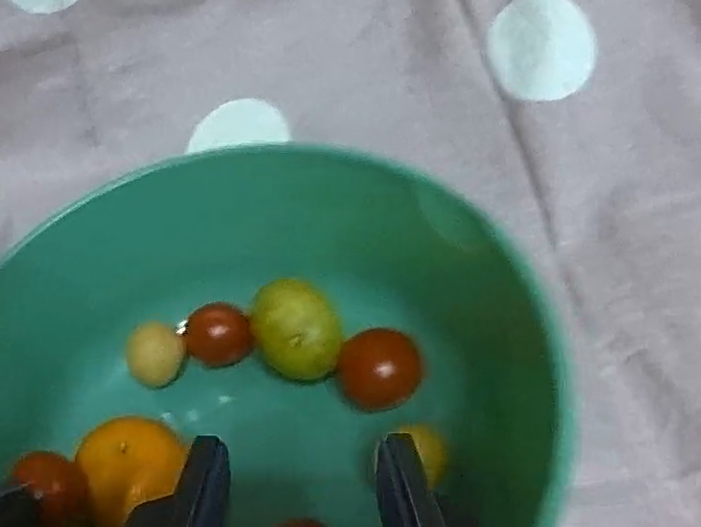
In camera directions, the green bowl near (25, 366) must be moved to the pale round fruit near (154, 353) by 5.0 centimetres right, 0.5 centimetres up and 2.1 centimetres forward.
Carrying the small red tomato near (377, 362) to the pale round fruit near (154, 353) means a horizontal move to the left in the frame.
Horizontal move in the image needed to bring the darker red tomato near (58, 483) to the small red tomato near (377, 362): right.
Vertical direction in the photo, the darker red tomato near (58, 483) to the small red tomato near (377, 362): up.
